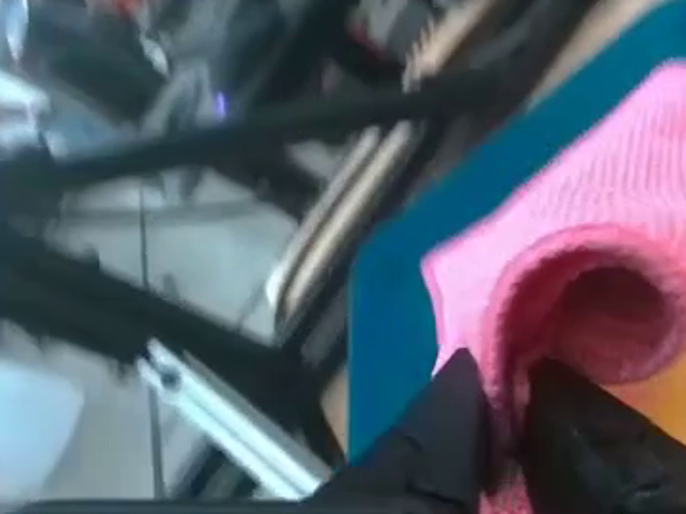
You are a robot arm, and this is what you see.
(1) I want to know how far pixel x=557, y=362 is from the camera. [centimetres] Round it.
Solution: 9
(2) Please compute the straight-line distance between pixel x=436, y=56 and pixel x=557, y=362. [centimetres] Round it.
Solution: 39
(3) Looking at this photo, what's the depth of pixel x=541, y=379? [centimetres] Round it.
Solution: 9
